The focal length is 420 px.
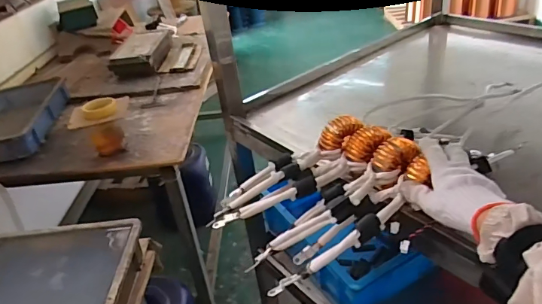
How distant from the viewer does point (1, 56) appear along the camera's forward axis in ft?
5.35

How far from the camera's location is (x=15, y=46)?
1.71m

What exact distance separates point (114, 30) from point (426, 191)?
1.98 m

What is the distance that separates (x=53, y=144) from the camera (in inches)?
50.87

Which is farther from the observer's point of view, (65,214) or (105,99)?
(65,214)

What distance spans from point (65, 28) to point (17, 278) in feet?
5.51

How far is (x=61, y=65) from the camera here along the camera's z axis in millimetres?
1953

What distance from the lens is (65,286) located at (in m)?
0.72

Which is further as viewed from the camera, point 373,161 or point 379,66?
point 379,66

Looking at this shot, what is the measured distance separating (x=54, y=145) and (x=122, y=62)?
1.638 ft

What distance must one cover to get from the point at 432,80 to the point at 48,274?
1220 mm

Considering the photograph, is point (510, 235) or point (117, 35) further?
point (117, 35)

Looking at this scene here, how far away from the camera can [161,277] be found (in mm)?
1290

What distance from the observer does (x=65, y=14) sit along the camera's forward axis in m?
2.07

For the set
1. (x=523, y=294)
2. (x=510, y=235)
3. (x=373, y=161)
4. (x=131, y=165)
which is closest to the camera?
(x=523, y=294)

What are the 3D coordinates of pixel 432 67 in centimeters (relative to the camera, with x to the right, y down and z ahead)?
(52.5, -27.5, 137.1)

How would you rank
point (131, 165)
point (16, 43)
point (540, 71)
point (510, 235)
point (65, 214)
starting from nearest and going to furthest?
point (510, 235) → point (540, 71) → point (131, 165) → point (16, 43) → point (65, 214)

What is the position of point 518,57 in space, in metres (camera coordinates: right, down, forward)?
(0.615, -0.235, 1.050)

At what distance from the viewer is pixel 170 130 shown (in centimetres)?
135.2

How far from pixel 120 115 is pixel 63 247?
526mm

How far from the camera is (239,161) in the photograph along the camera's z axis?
0.98 metres

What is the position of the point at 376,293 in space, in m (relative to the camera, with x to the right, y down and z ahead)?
(0.221, 0.297, 0.883)

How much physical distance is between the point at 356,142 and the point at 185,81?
107.6cm
